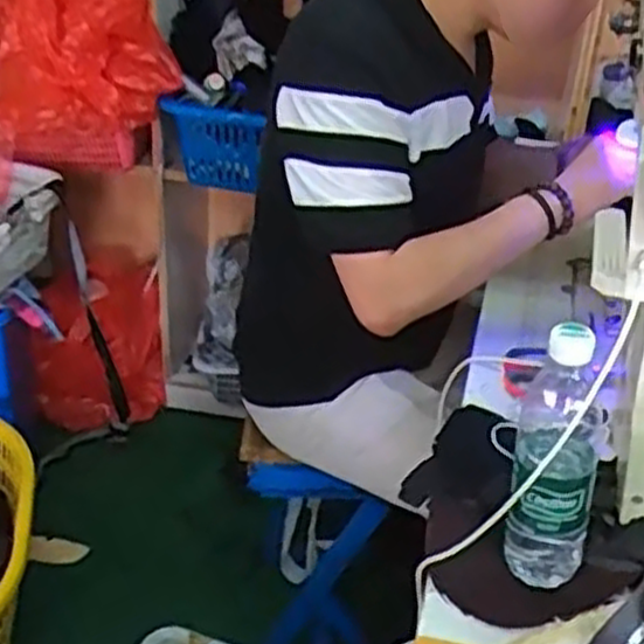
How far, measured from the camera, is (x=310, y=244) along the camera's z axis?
42.87 inches

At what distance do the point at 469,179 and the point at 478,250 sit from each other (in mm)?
231

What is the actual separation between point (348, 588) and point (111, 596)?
0.484 meters

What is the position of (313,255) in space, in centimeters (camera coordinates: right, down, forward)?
(-0.9, -7.9, 109.7)

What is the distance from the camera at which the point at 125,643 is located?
157.4 cm

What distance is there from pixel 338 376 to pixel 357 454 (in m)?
0.104

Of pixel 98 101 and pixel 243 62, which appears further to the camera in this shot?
pixel 243 62

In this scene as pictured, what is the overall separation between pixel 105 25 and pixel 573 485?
109.5cm

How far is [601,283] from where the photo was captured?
0.747m

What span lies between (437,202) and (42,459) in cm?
105.3

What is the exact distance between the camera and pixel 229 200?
1812 mm

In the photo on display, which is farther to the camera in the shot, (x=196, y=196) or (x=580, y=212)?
(x=196, y=196)

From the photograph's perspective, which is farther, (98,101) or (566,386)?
(98,101)

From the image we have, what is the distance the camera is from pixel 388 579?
140.2 cm

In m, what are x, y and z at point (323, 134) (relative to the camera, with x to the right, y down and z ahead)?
(0.002, -0.201, 0.990)

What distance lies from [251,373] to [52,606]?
2.187 feet

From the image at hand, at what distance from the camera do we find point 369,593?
4.642ft

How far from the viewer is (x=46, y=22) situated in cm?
133.1

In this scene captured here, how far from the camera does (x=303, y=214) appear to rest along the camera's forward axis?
1028 millimetres

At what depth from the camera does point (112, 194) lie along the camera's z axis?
176.8 cm

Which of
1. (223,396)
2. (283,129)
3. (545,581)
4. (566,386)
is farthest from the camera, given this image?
(223,396)

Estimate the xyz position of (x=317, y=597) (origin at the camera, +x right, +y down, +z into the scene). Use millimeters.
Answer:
(-6, 428, 1421)

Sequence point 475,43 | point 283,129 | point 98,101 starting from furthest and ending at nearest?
point 98,101 > point 475,43 > point 283,129
